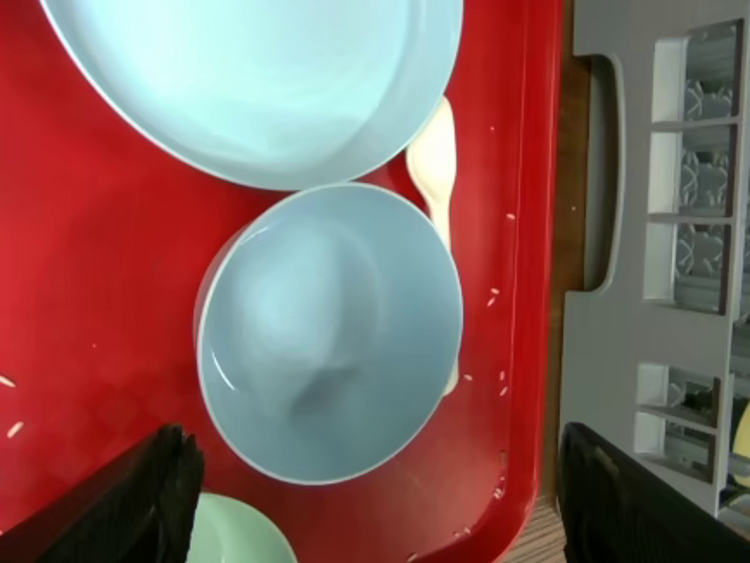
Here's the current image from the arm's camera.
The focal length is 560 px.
With respect to the fingers, the tray at x=50, y=287 is located on the left.
The forward distance from the fingertips along the approach axis to the tray at x=50, y=287 is 0.105 m.
